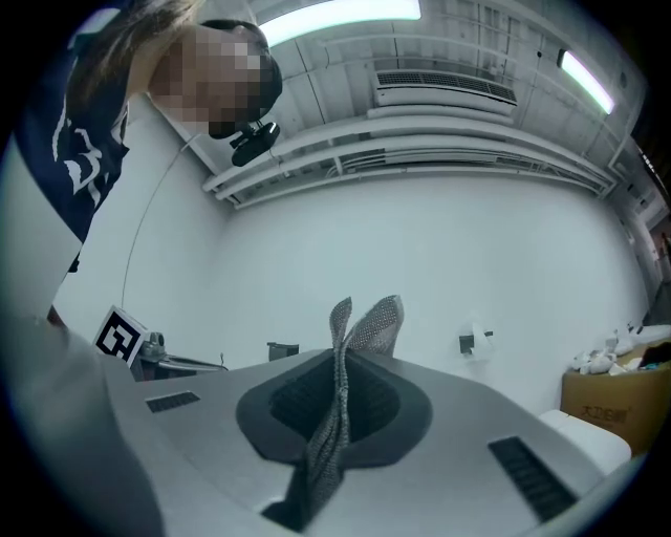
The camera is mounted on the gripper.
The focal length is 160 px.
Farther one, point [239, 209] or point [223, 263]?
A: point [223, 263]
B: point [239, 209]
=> B
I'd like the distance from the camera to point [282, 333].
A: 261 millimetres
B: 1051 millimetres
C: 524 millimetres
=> B
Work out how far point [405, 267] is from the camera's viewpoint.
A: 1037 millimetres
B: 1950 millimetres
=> A
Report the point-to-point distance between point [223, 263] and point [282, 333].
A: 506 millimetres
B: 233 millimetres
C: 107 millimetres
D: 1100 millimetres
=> D
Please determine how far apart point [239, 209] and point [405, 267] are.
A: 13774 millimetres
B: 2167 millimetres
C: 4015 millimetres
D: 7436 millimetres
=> B
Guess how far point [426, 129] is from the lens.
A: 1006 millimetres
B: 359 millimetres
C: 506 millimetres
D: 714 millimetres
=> A
